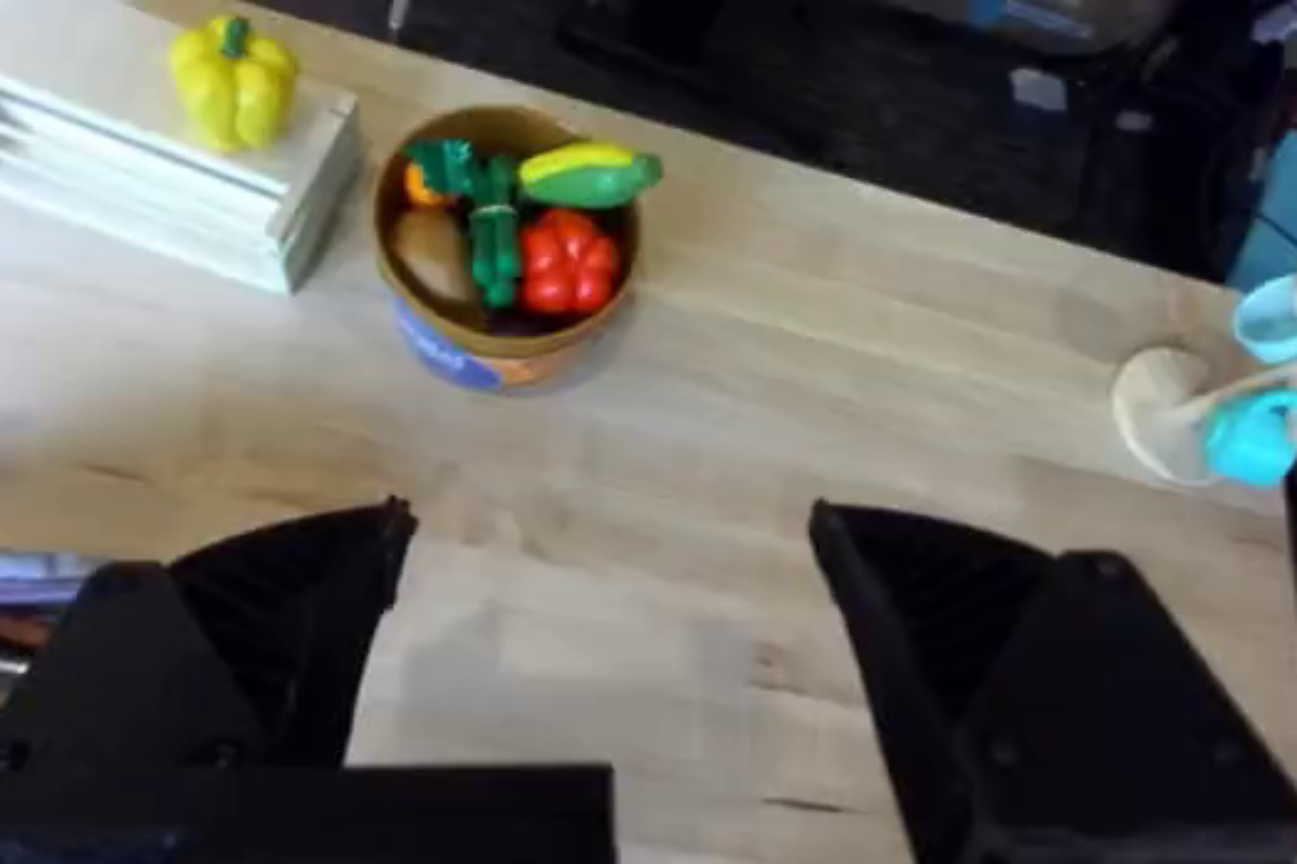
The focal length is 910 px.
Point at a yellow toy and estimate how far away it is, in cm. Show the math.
Position in the image: (231, 65)
Edges: (184, 107), (292, 58)
Span in pixels = √((292 − 184)² + (107 − 58)²) = 119 px
Real span ≈ 5.7 cm
Depth = focal length × real span ÷ span in pixels = 910 × 5.7 ÷ 119 = 43.6 cm
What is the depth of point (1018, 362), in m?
0.621
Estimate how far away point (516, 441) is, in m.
0.524
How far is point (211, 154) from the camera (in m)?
0.474
